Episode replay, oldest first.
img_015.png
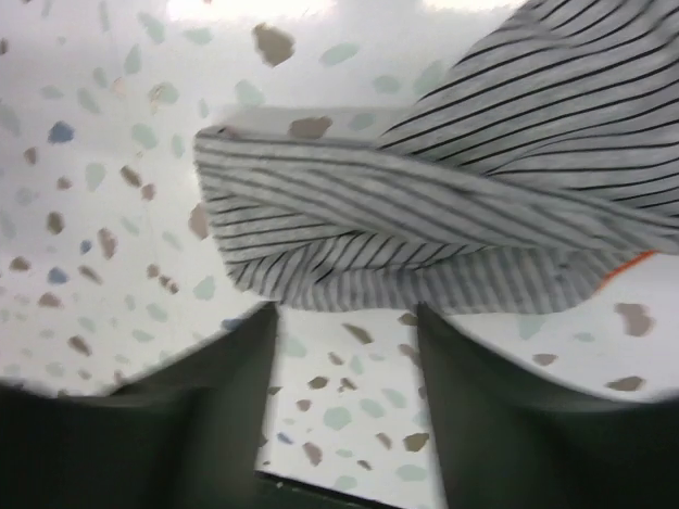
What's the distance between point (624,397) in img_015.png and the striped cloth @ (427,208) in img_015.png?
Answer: Around 0.145 m, point to point.
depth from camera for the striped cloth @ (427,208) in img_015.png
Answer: I'd say 0.143 m.
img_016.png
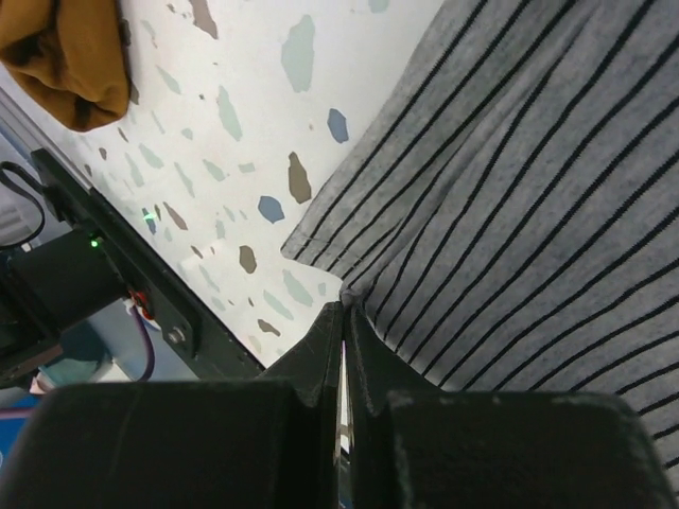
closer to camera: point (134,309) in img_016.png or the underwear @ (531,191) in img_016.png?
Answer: Going with the underwear @ (531,191) in img_016.png.
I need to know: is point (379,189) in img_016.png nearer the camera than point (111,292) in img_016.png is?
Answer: yes
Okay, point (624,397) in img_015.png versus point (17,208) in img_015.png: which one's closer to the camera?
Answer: Point (624,397) in img_015.png is closer.
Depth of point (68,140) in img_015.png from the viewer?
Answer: Depth: 0.239 m.
